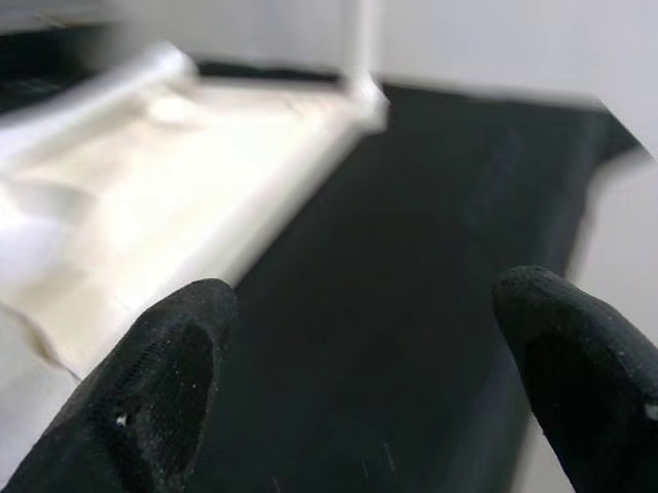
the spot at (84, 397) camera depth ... 6 centimeters.
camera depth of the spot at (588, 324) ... 7 centimeters.
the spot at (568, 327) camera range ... 7 centimeters.
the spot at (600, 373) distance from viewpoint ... 6 centimeters.
